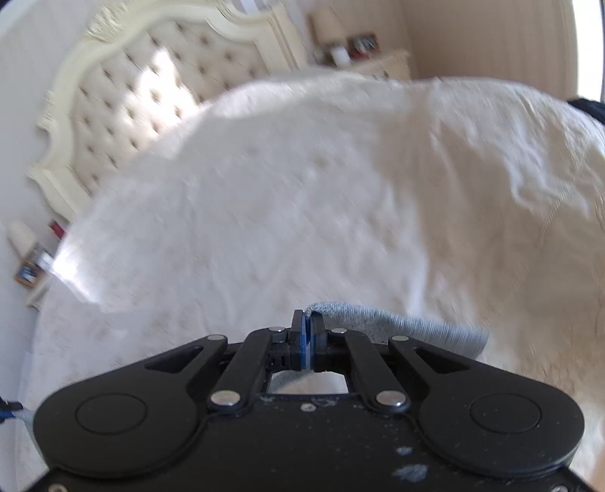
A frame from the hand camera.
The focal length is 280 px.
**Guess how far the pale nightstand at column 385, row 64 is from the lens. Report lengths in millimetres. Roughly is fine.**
Roughly 1373mm.

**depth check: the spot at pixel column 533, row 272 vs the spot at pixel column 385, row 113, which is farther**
I think the spot at pixel column 385, row 113.

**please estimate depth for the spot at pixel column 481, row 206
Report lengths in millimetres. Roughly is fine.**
I'd estimate 340mm.

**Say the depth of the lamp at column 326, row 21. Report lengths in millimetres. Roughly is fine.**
Estimated at 1328mm.

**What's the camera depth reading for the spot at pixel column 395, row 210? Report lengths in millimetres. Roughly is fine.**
It's 451mm away.

